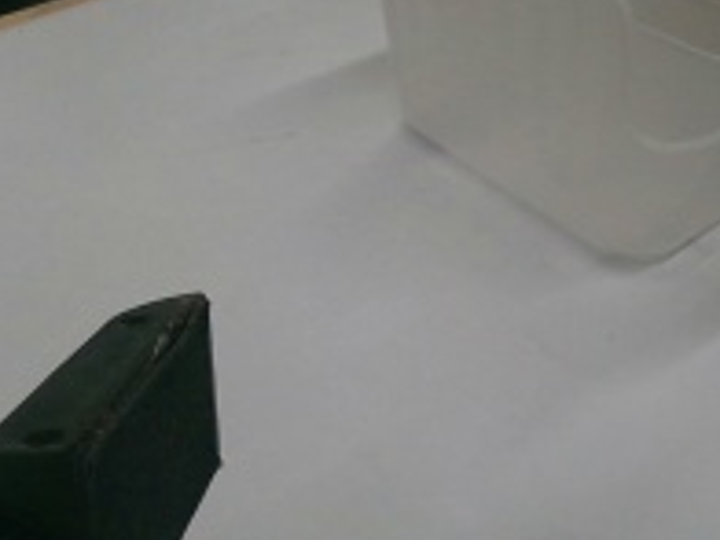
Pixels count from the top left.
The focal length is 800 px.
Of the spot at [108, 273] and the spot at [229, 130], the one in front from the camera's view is the spot at [108, 273].
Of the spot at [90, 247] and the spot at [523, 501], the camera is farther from the spot at [90, 247].
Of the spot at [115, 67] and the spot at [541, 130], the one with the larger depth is the spot at [115, 67].
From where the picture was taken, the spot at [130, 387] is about 78 mm away.
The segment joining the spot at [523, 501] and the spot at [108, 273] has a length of 157 mm.
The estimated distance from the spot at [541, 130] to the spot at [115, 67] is 221 mm.
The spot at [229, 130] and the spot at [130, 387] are 265 mm apart.
